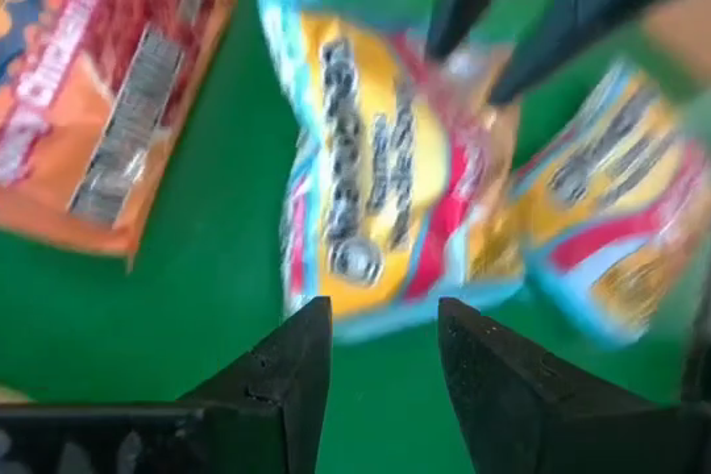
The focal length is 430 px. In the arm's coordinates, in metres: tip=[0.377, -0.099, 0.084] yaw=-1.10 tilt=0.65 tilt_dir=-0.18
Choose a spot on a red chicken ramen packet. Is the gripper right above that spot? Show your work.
Red chicken ramen packet: at (61, 78)
Going straight down, the gripper lands at: (290, 312)
Gap right in the image ≈ -0.087 m
Gap up in the image ≈ 0.074 m
Image right, in the arm's axes = (cos(yaw), sin(yaw)) = (cos(-1.10), sin(-1.10)) = (0.454, -0.891)
Image up, in the arm's axes = (-sin(yaw), cos(yaw)) = (0.891, 0.454)
Move = gap right · image right + gap up · image up = -0.087 · (0.454, -0.891) + 0.074 · (0.891, 0.454) = (0.026, 0.111) m
Goal = tip + move = (0.377, -0.099) + (0.026, 0.111) = (0.403, 0.012) m
Length of the move = √(0.026² + 0.111²) = 0.114 m
Lined up (within 0.02 m)? 0.114 ≥ 0.02, so no
